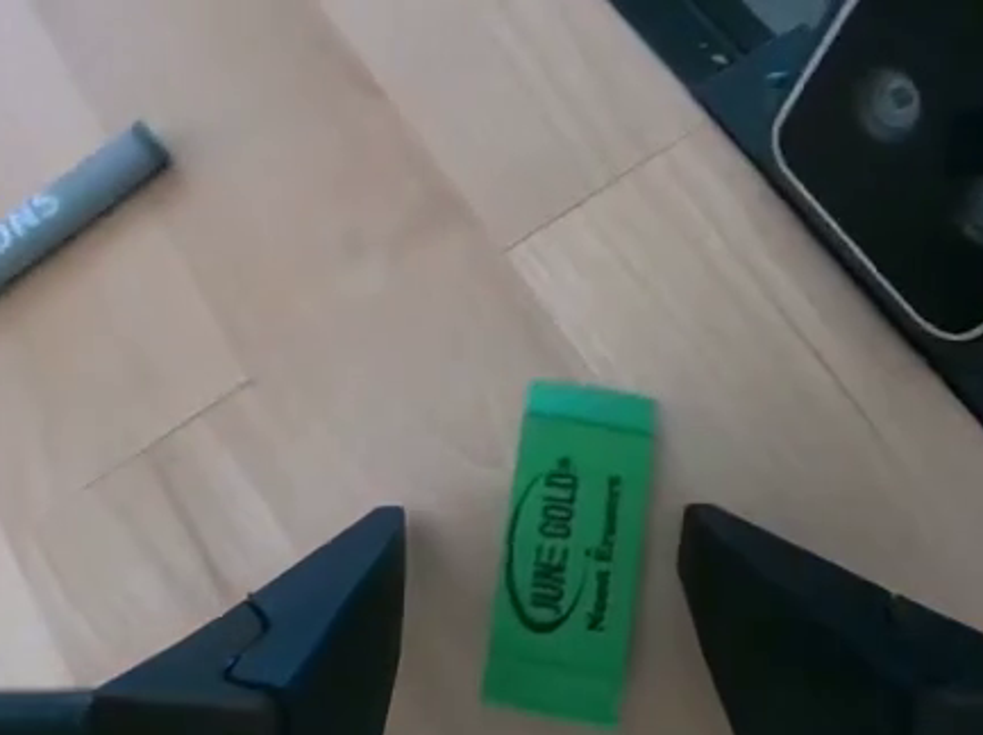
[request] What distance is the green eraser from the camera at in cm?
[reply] About 10.2 centimeters.
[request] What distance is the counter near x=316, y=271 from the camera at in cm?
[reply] About 11.7 centimeters.
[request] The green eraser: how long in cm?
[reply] About 4.6 centimeters.
